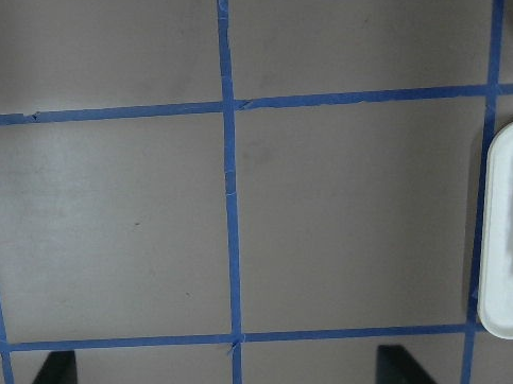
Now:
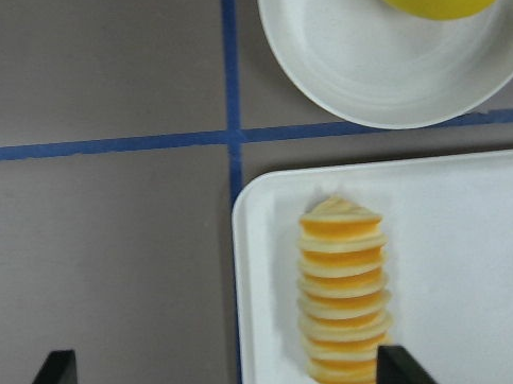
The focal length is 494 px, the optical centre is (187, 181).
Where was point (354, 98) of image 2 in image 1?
out of view
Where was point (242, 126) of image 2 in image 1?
[499, 81]
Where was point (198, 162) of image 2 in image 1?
[460, 110]
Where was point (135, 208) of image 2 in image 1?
[403, 147]
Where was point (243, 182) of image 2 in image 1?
[496, 128]
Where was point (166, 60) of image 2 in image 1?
[445, 26]
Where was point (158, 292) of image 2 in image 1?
[413, 218]
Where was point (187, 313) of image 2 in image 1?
[434, 237]
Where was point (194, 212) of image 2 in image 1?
[452, 152]
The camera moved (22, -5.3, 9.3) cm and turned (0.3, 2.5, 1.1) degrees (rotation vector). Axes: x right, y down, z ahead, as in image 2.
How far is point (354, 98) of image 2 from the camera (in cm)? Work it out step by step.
In image 1: out of view, so can't triangulate
Depth: about 34.9 cm
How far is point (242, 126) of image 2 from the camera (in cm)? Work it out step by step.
In image 1: (499, 81)
Lens distortion: small
With the camera's turn undone = (499, 81) rotated by (-0.3, -2.5, -1.1) degrees = (467, 81)
Disparity in x = 467 - 242 = 225 px
Pixels from centre = 467 - 187 = 280 px
Depth = (focal length * move right - pixels from centre * move ahead) / disparity = (494 * 22 - 280 * 9.3) / 225 = (10868 - 2604) / 225 = 8264 / 225 = 36.7 cm
